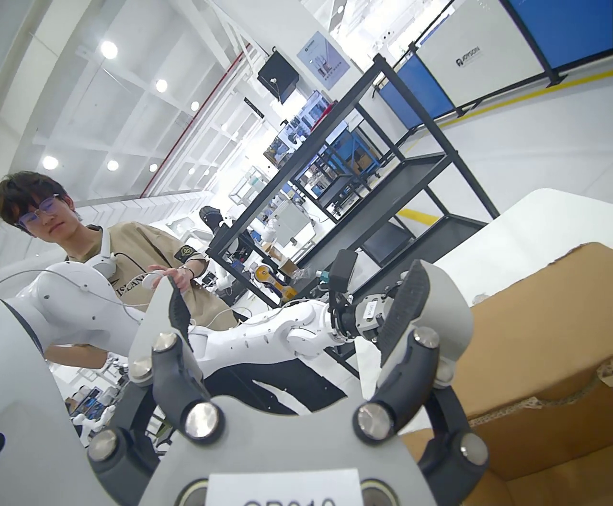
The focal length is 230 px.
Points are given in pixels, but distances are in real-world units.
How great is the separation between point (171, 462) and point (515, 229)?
69.4 centimetres

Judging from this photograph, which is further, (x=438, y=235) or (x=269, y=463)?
(x=438, y=235)

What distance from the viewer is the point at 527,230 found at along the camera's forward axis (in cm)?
47.5

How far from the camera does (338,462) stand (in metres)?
0.063

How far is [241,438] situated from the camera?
0.066 metres

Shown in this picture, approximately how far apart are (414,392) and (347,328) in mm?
326

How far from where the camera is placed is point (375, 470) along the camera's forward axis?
6.2cm

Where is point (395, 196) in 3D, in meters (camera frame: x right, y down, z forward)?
(0.335, -0.201, 0.809)

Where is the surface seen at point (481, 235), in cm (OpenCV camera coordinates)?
(45.7, -4.6, 56.8)

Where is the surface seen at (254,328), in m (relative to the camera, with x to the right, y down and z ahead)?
(-0.096, 0.158, 0.493)

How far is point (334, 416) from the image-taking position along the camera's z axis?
2.71 inches

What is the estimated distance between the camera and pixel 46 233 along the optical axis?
2.336 ft

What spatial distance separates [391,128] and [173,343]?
404.1cm

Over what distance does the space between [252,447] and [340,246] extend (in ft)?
2.717

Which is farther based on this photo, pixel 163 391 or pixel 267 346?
pixel 267 346

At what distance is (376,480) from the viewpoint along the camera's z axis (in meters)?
0.062

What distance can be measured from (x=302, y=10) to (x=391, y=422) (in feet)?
14.437

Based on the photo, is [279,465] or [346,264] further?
[346,264]

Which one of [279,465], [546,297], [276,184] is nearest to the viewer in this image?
[279,465]

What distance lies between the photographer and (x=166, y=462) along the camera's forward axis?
0.063 metres

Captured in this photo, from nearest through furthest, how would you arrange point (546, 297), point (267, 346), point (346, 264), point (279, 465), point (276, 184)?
1. point (279, 465)
2. point (546, 297)
3. point (346, 264)
4. point (267, 346)
5. point (276, 184)

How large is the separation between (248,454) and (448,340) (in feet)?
0.243

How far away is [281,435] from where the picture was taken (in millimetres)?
66
